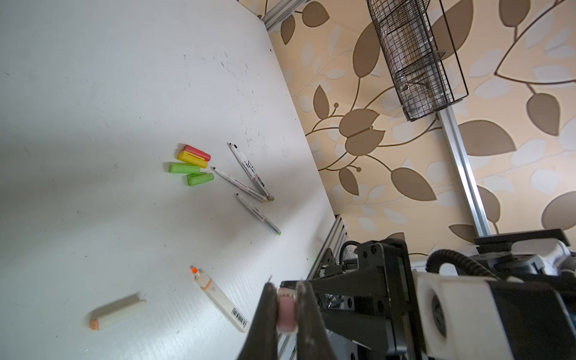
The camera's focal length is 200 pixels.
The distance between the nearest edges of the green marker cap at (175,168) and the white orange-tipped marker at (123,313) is 5.4 inches.
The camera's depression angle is 29°.
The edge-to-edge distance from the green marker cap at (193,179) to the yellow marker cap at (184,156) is 0.3 inches.
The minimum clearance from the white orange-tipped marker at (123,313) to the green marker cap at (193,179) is 5.3 inches.
